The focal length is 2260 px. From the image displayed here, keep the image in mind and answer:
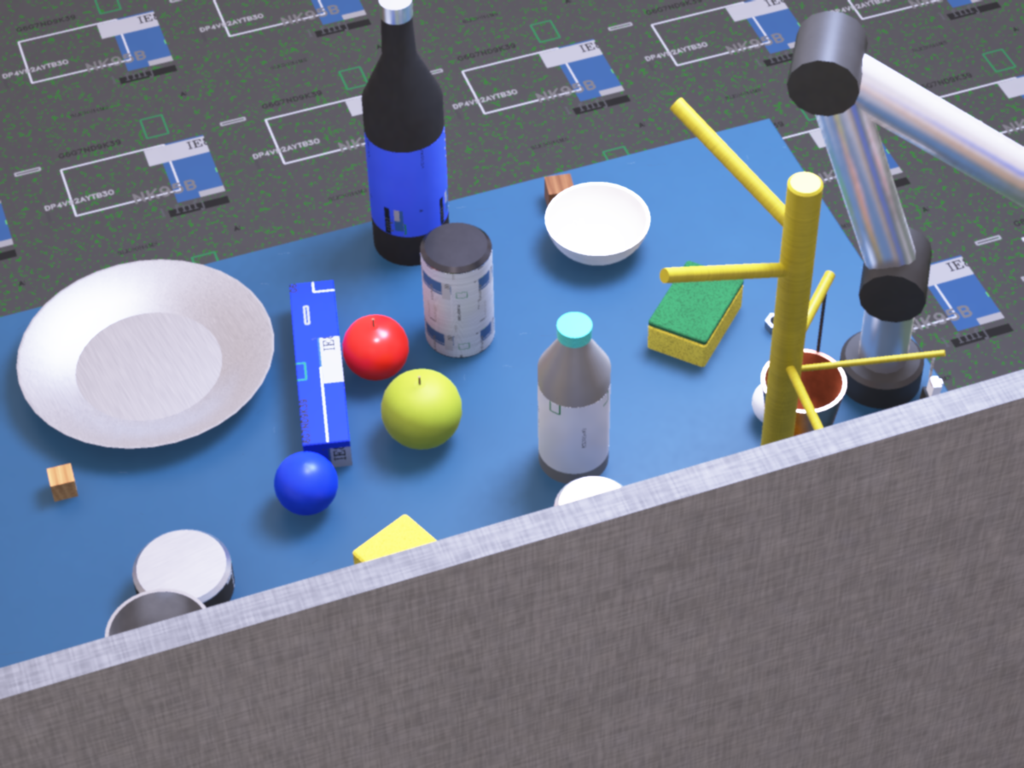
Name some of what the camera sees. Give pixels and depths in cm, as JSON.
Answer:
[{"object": "bottle", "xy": [404, 142], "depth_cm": 210.6}]

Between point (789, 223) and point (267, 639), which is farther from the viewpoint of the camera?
point (789, 223)

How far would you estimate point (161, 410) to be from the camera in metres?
2.102

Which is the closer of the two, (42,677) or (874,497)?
(42,677)

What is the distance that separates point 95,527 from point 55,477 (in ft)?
0.195

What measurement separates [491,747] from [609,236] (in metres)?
0.914

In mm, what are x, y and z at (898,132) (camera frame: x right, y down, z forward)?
(322, -210, 1888)

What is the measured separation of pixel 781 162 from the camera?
2.319 meters

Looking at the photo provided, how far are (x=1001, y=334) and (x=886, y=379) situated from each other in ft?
4.160

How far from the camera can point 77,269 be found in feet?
11.162

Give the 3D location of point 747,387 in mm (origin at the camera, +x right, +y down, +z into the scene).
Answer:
(220, 4, 2114)

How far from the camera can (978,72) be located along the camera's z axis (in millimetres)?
3670

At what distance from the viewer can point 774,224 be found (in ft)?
7.409

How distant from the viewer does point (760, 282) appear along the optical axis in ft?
7.234

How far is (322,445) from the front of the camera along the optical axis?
203.3 centimetres

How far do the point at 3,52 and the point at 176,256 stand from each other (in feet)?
1.922

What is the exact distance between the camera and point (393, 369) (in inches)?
82.77

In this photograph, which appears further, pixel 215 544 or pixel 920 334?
pixel 920 334
